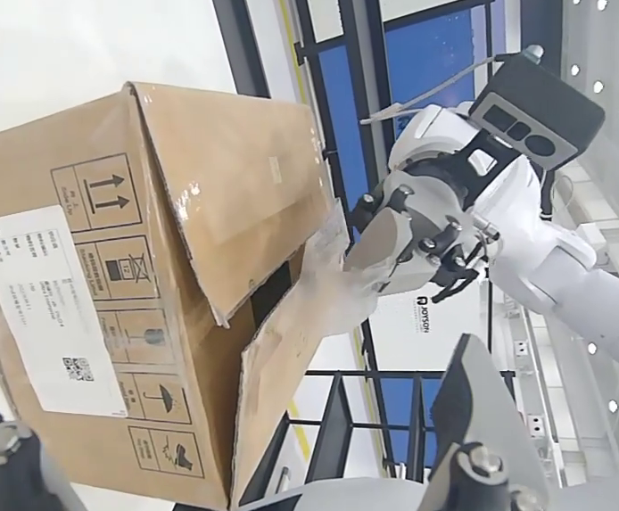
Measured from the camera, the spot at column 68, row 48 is 35.3cm away.
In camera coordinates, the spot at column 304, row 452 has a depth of 235.8cm.
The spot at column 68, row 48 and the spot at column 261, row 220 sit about 23.4cm from each other.
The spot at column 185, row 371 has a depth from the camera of 21.5cm.
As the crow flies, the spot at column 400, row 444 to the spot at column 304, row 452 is 158.2cm.
